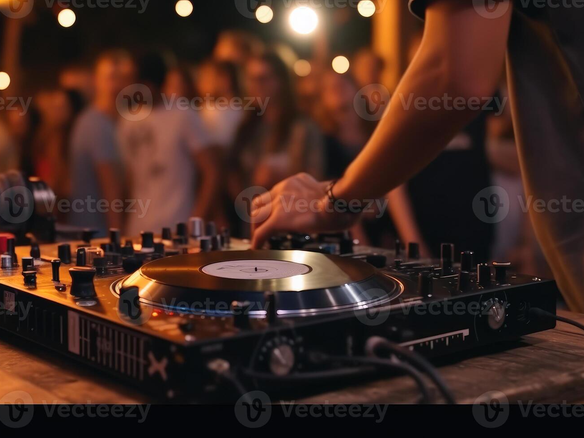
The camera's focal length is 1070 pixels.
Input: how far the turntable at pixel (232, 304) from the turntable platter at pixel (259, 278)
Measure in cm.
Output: ~6.8 cm.
